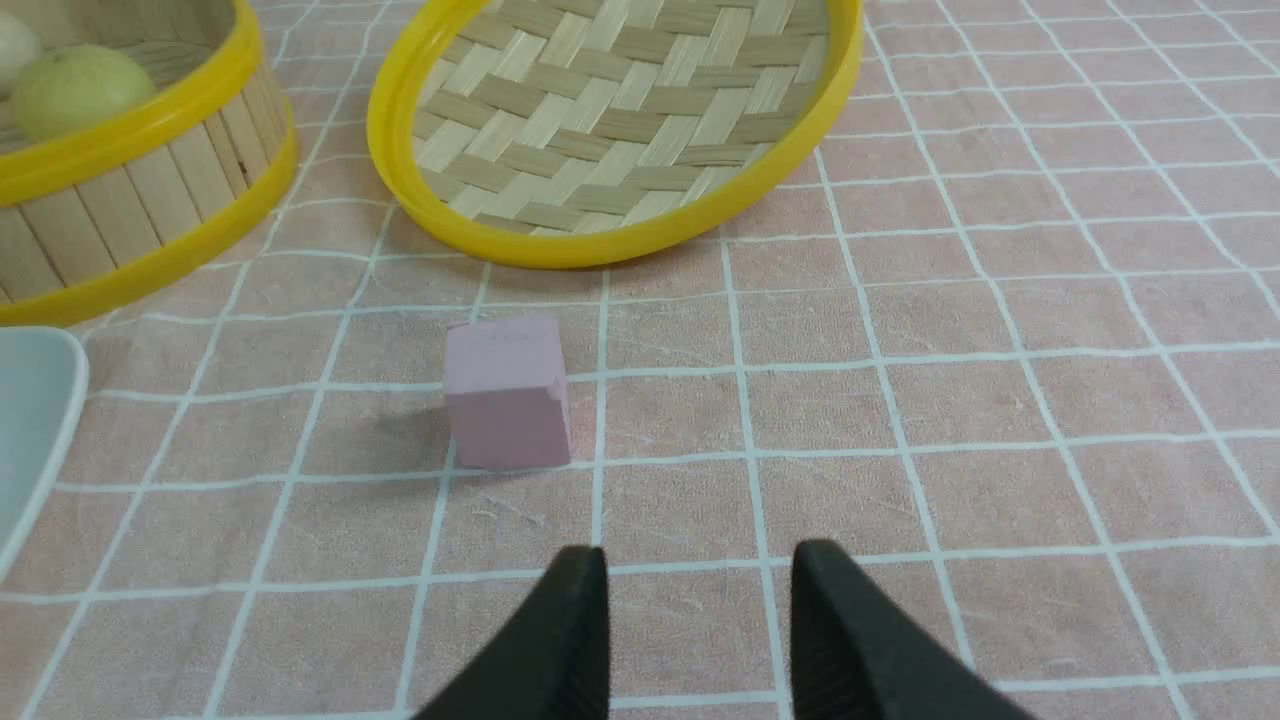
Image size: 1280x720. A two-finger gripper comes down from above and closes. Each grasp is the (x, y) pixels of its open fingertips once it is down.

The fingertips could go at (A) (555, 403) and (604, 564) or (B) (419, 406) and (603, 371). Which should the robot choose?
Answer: B

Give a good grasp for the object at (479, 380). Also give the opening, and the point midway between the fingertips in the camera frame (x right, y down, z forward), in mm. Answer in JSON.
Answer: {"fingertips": [[426, 422], [605, 408]], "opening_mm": 58, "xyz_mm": [-46, 13, 295]}

